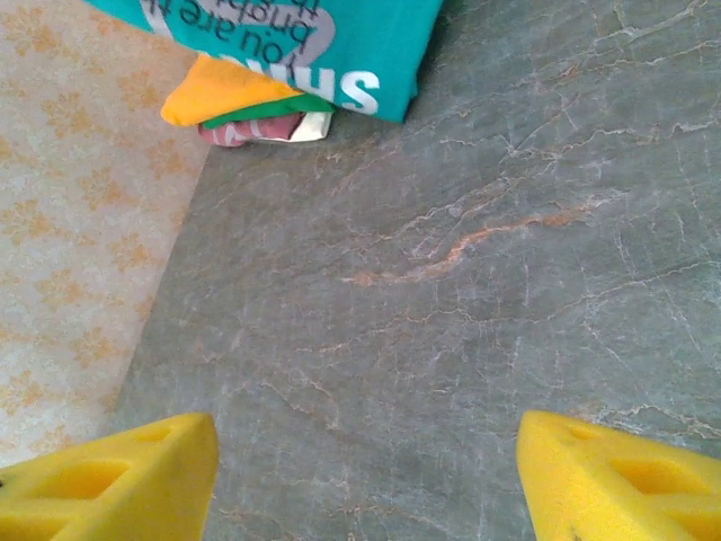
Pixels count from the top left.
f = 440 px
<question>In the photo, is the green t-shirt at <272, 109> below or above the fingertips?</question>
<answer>Above</answer>
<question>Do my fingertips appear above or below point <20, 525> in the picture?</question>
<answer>Above</answer>
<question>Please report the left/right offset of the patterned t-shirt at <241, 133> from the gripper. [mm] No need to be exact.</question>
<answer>133 millimetres to the left</answer>
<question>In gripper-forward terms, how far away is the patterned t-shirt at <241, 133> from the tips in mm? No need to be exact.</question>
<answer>417 millimetres</answer>
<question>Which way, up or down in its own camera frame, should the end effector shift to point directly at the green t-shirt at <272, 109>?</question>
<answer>Up</answer>
